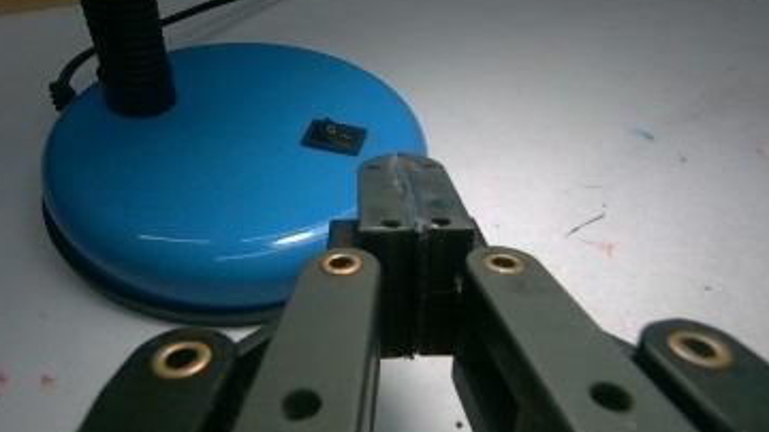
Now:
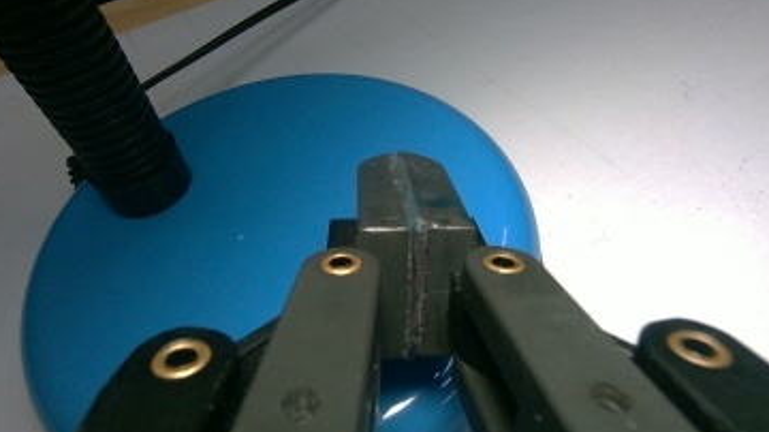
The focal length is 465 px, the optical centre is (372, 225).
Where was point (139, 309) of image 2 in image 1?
[145, 172]
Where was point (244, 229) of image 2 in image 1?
[220, 132]
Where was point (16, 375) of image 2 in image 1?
[12, 237]
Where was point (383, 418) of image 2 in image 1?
hidden
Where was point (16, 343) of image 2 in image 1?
[7, 217]
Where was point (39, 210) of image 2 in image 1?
[10, 130]
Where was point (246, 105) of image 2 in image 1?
[210, 62]
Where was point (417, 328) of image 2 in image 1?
moved
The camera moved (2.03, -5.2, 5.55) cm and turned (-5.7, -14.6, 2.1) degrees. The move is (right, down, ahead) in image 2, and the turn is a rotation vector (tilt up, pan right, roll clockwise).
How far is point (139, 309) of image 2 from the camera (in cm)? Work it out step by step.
Same point in image 1: (145, 172)
Lens distortion: small
Corrected for the turn = (145, 172) rotated by (5.7, 14.6, -2.1) degrees = (274, 137)
Parallax in y = 137 − 309 = -172 px
Pixels from centre = 137 − 225 = -88 px
Depth = (focal length × move down − pixels from centre × move ahead) / parallax = (465 × (-5.2) − (-88) × 5.55) / (-172) = (-2418 − (-488.4)) / (-172) = -1929.6 / (-172) = 11.2 cm
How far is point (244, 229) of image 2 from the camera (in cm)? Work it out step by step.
Same point in image 1: (220, 132)
Lens distortion: small
Corrected for the turn = (220, 132) rotated by (5.7, 14.6, -2.1) degrees = (338, 92)
Parallax in y = 92 − 229 = -137 px
Pixels from centre = 92 − 225 = -133 px
Depth = (focal length × move down − pixels from centre × move ahead) / parallax = (465 × (-5.2) − (-133) × 5.55) / (-137) = (-2418 − (-738.15)) / (-137) = -1679.85 / (-137) = 12.3 cm
